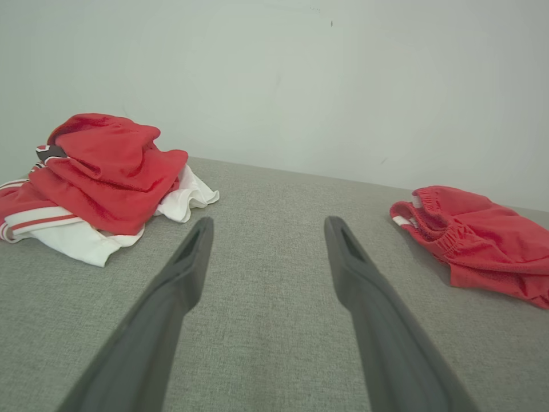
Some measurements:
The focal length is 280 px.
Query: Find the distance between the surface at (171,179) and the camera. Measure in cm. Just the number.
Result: 31.1
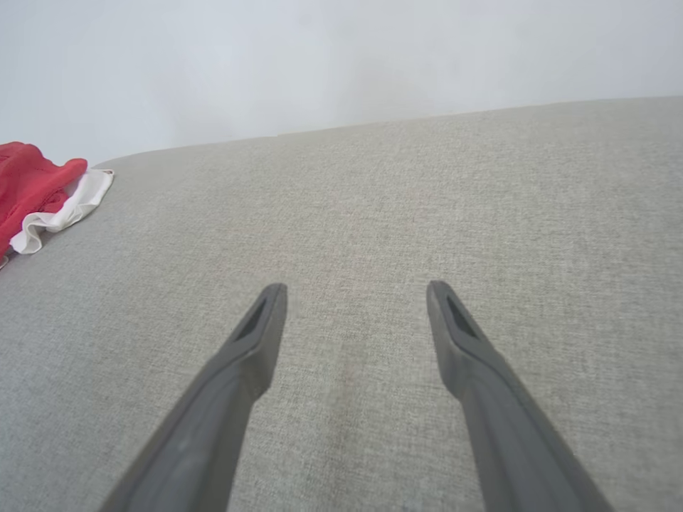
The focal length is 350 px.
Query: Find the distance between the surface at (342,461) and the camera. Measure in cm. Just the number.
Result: 12.8
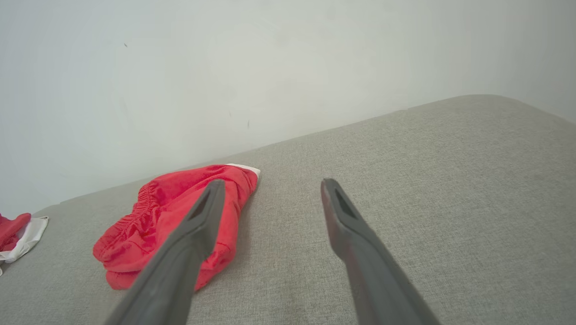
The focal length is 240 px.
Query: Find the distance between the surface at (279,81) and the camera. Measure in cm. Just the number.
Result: 55.0
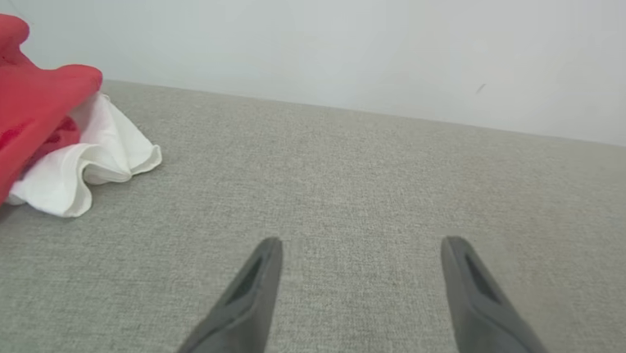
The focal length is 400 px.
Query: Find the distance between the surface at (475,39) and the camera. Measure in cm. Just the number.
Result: 52.9
